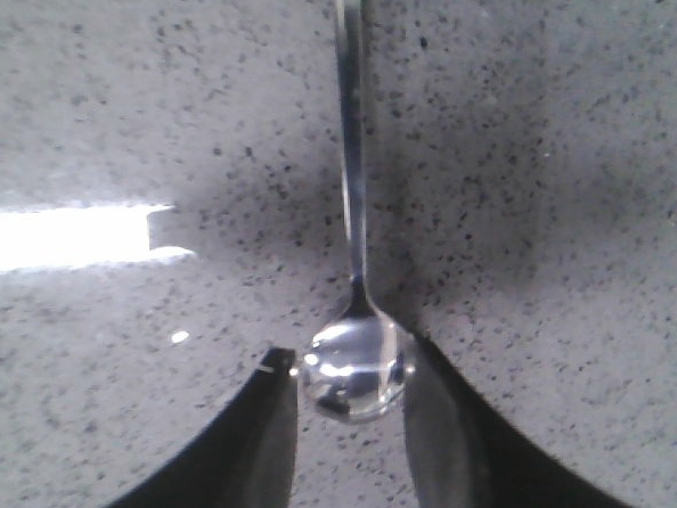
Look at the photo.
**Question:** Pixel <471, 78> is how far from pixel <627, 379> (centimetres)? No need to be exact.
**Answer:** That's roughly 12 centimetres.

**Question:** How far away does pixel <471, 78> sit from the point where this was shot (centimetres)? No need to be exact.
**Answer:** Roughly 16 centimetres from the viewpoint.

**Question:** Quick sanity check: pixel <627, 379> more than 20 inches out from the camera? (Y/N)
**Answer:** N

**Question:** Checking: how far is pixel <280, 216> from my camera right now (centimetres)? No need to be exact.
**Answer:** About 17 centimetres.

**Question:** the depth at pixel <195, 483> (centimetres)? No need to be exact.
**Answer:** About 7 centimetres from the camera.

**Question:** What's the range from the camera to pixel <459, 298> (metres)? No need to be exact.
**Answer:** Maybe 0.18 metres.

